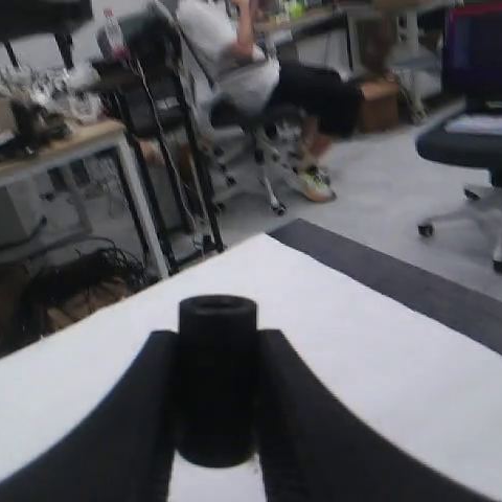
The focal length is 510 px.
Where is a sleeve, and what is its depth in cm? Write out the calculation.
Location: (217, 393)
Edges: (210, 466), (223, 295)
Apparent span = sqrt((223 - 210)^2 + (466 - 295)^2) = 171 px
Real span: about 3.5 cm
Depth = focal length * real span / apparent span = 510 * 3.5 / 171 = 10.4 cm
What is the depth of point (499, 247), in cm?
176.9
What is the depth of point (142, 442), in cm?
7.4
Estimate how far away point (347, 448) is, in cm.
7.2
